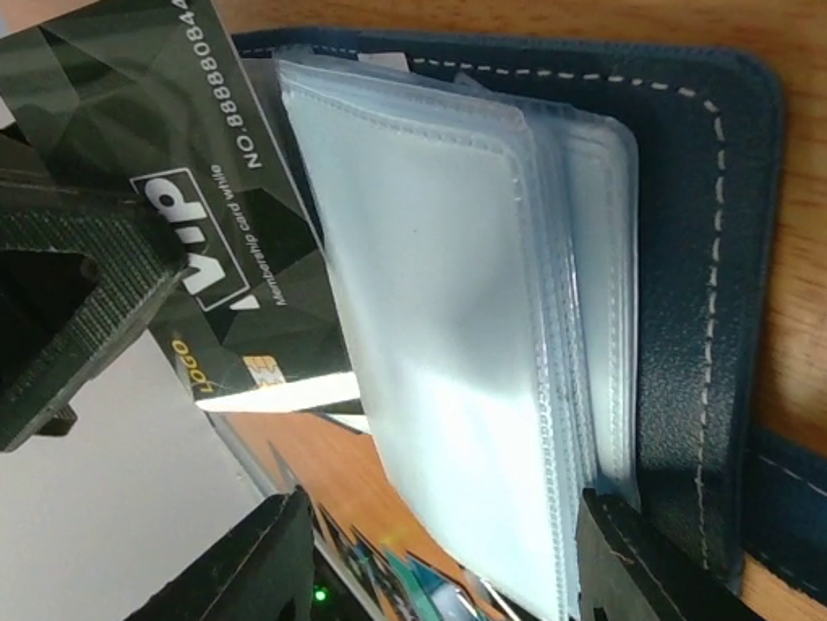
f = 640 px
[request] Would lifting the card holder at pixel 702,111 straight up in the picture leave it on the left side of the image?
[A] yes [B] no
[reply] [B] no
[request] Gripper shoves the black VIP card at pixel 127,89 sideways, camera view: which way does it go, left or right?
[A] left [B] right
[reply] [A] left
